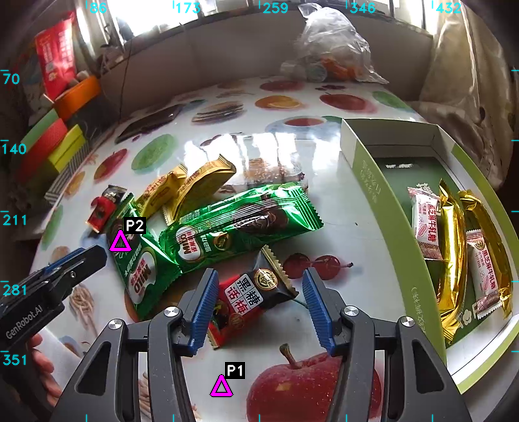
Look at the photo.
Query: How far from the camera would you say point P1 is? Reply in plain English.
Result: I'd estimate 9.1 centimetres.
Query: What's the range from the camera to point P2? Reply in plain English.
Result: Its depth is about 15.1 centimetres.
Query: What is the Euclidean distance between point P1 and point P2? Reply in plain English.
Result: roughly 14.7 centimetres
